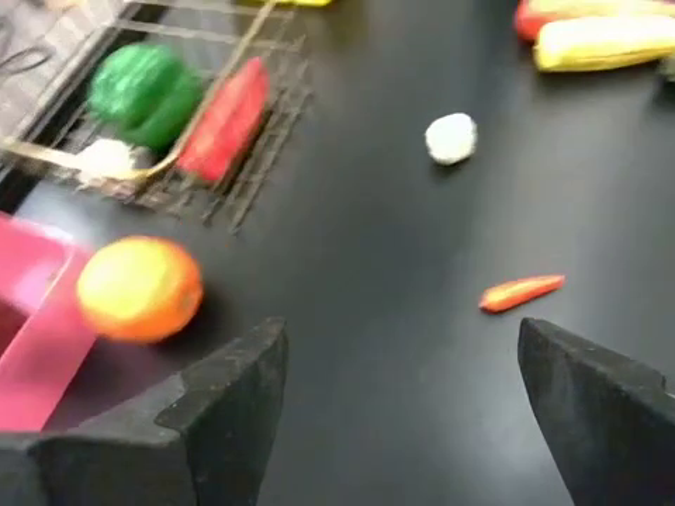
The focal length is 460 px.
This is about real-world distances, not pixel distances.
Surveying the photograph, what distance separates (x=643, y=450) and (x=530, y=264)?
0.871 feet

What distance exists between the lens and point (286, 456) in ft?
0.952

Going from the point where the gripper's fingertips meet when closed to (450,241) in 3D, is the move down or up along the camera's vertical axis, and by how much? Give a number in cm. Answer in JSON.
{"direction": "up", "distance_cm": 2.9}

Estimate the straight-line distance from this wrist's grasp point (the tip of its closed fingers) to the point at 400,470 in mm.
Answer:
199

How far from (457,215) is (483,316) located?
0.266 ft

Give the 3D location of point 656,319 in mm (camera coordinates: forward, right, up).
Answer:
(278, 204, -43)

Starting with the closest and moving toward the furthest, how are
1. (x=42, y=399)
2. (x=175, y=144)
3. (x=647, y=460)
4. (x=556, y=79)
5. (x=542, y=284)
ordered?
(x=647, y=460), (x=542, y=284), (x=42, y=399), (x=556, y=79), (x=175, y=144)

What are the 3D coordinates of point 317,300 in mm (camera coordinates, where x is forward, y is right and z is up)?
(333, -14, -34)

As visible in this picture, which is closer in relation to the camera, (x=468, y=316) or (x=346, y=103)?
(x=468, y=316)

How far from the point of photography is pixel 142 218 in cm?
40.2

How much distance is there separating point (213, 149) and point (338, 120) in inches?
4.37

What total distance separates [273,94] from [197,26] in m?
0.155

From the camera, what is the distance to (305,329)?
0.325m

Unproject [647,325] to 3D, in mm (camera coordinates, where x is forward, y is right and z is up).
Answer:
(278, 198, -46)

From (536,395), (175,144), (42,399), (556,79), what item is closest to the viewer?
(536,395)

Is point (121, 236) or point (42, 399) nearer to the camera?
point (42, 399)

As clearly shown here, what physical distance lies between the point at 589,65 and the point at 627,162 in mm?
93

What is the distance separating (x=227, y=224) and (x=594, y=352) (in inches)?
13.07

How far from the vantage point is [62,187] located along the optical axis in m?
0.439

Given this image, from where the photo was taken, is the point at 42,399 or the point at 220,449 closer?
the point at 220,449

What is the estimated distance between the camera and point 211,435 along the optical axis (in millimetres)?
66

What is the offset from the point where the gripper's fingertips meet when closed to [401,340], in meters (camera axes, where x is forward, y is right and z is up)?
(0.199, 0.027, -0.040)

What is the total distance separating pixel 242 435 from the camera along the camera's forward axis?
0.078 m

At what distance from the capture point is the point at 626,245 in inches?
11.92

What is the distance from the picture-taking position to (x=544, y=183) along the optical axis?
337 millimetres

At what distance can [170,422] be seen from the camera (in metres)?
0.061

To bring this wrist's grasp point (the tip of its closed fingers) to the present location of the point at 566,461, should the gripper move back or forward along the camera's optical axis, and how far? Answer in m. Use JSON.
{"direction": "back", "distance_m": 0.025}
